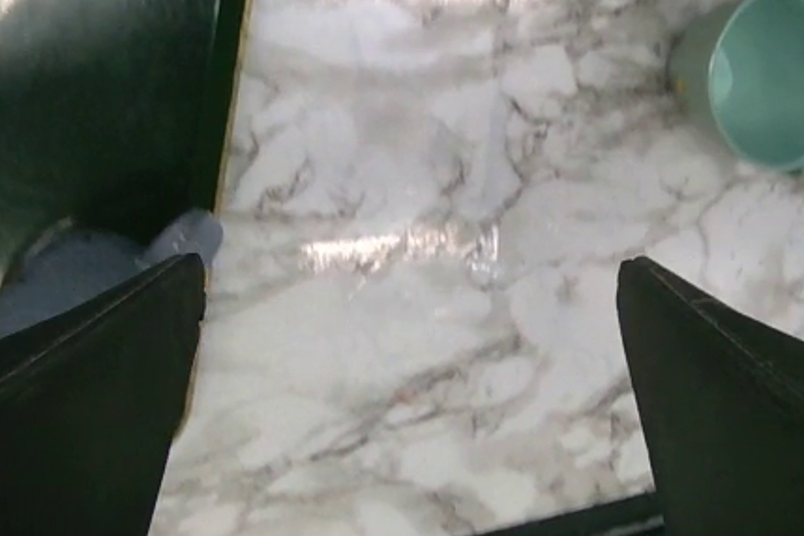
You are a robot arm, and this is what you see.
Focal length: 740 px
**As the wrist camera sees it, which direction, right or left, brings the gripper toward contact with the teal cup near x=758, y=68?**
Right

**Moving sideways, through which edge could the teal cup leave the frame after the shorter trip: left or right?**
Right

